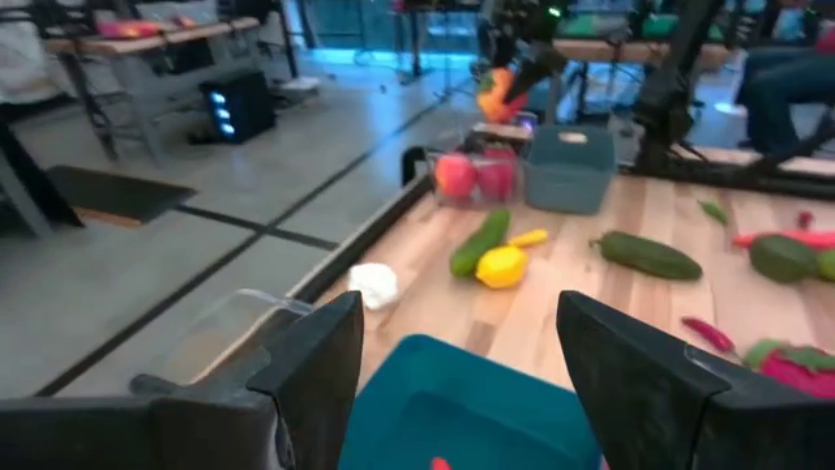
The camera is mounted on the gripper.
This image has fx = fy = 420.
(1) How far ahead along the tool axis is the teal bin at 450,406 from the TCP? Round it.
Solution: Something like 9in.
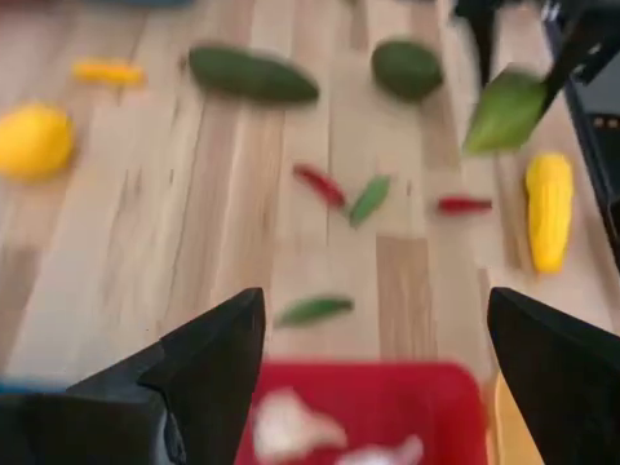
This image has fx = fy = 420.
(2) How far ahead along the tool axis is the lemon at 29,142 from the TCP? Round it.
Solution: Something like 9in.
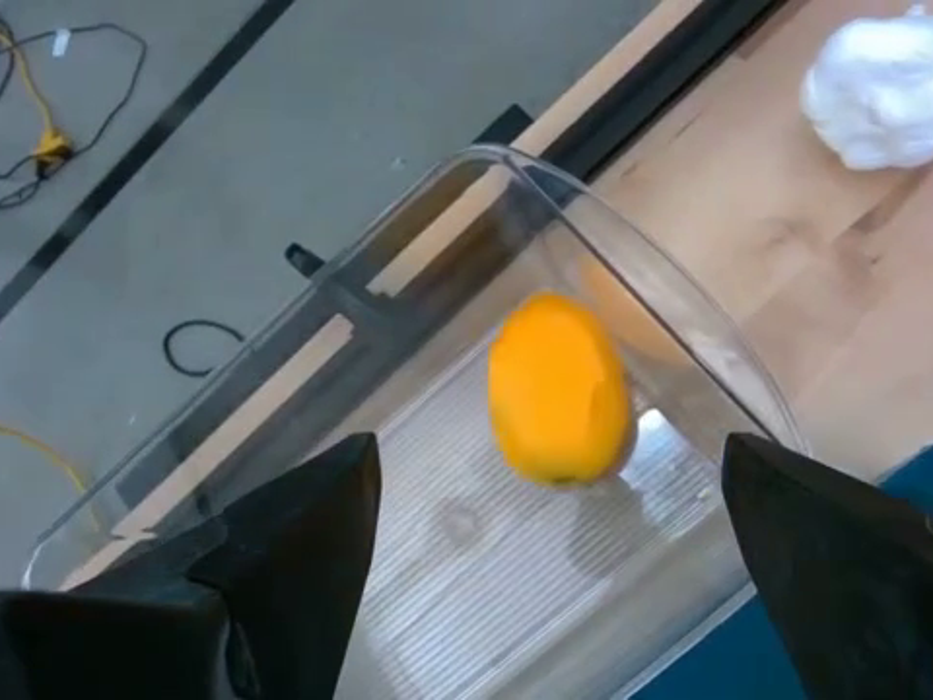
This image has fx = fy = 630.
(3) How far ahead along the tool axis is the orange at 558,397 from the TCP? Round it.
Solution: Something like 4in.
